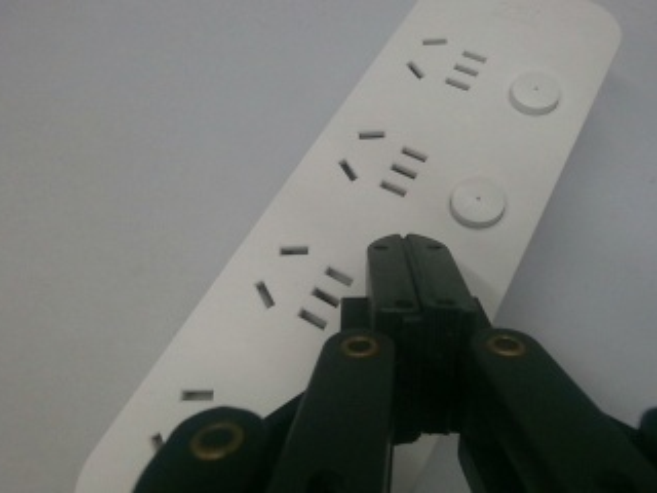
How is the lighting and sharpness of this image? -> The light is dim and the image is a little soft.
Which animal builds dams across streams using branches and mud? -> The beaver
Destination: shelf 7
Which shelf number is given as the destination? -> Shelf 7
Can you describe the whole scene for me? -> A white power strip with rounded corners lies diagonally across a plain, pale grey surface. It has groups of socket slots along it and round white buttons beside some of them. A black gripper with its jaws together reaches in from the bottom of the view, covering part of the strip.
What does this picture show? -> A black robotic gripper is held over a white power strip lying on a plain pale surface.
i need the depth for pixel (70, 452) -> 0.135 metres.
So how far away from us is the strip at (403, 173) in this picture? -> 0.127 metres.
